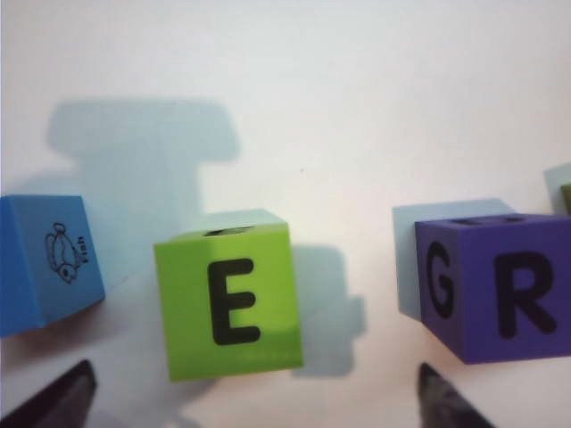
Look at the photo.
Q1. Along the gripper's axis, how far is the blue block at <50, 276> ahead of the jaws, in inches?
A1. 2.3 in

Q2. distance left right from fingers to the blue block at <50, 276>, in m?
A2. 0.084 m left

